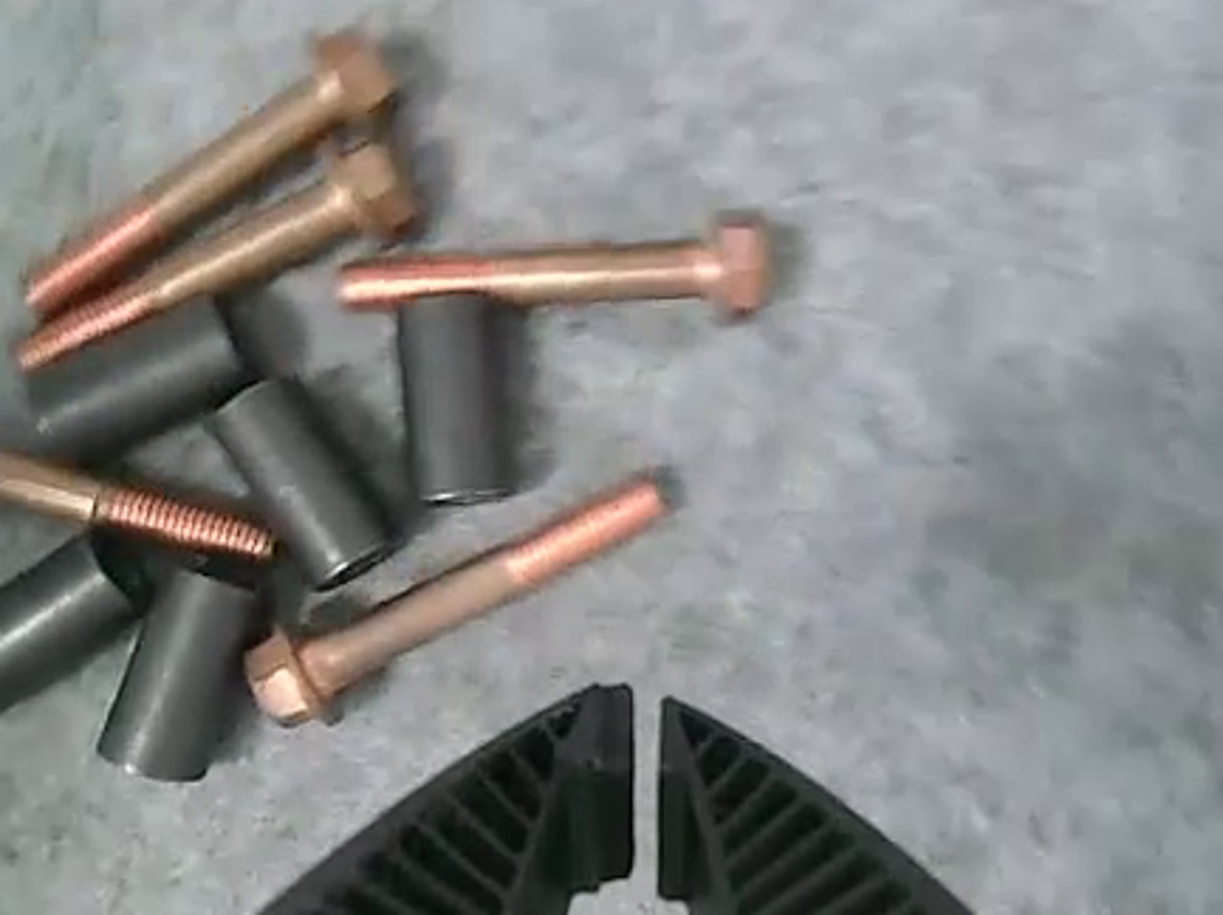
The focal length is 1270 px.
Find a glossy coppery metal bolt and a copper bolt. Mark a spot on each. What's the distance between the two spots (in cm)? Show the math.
Glossy coppery metal bolt: pixel (295, 673), depth ≈ 20.8 cm
Copper bolt: pixel (351, 80), depth ≈ 21.5 cm
Offset across the image ≈ 9.9 cm
Depth offset = 21.5 - 20.8 = 0.7 cm
Total distance = √(offset across the image² + depth offset²) = √(9.9² + 0.7²) = 9.9 cm
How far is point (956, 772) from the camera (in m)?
0.227
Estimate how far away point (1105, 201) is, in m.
0.233
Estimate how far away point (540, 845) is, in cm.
10.7
